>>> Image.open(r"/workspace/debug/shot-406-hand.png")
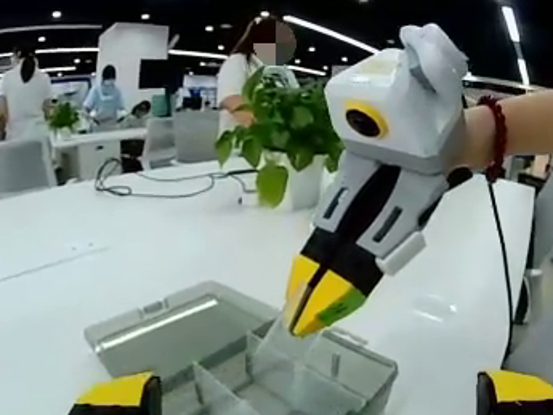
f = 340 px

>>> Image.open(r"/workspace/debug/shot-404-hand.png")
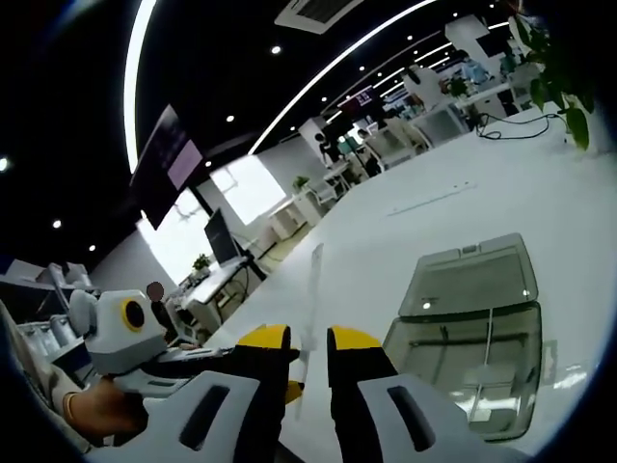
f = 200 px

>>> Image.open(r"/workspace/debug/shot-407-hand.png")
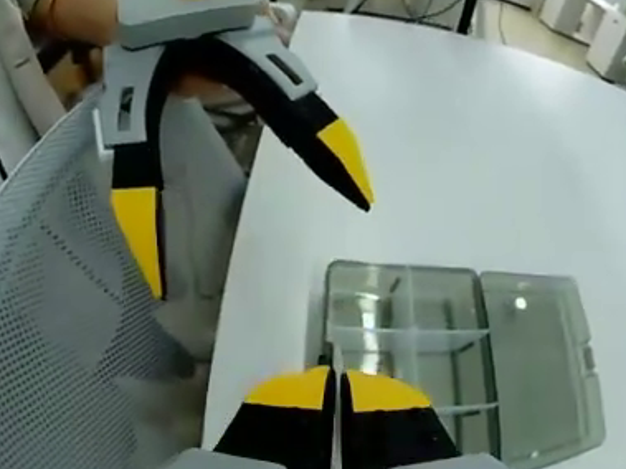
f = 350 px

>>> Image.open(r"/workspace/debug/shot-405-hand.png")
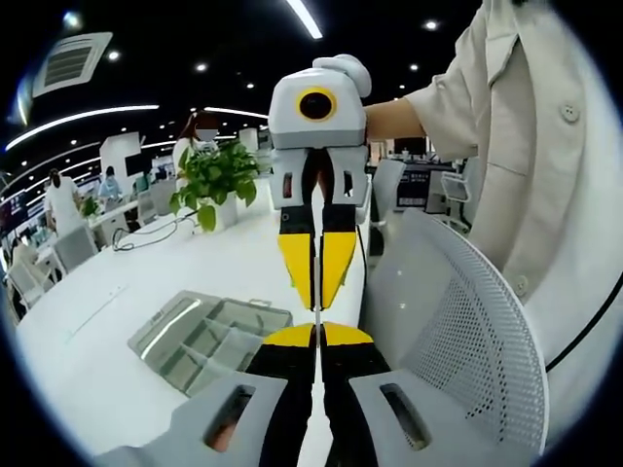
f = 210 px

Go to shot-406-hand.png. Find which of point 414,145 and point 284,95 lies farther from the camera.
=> point 284,95
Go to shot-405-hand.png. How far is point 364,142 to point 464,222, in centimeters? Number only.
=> 259
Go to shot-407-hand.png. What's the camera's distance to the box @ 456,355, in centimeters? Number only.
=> 25
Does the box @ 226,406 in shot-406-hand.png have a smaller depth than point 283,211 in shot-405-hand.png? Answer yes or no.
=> No.
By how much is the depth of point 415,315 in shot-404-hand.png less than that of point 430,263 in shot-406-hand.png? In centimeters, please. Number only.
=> 32
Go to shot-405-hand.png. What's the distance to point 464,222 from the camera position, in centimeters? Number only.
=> 205
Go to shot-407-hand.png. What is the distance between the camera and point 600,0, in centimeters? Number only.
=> 239
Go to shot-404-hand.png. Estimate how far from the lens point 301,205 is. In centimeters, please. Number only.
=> 401
